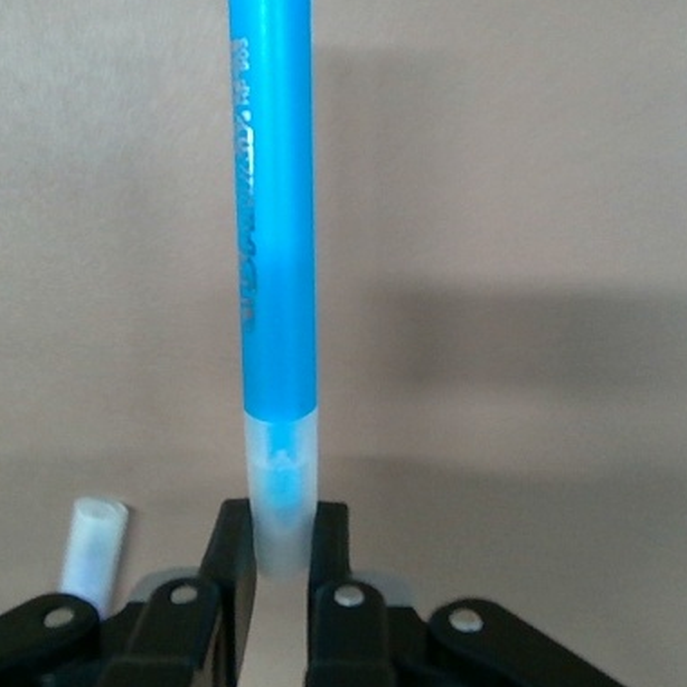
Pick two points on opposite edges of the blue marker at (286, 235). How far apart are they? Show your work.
Actual size ≈ 1.4 cm
Edges: (238, 236), (314, 235)
Apparent size = √((314 − 238)² + (236 − 235)²) = 76 px
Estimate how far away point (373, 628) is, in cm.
11.0
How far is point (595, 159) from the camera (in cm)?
20.4
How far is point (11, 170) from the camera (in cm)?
20.5
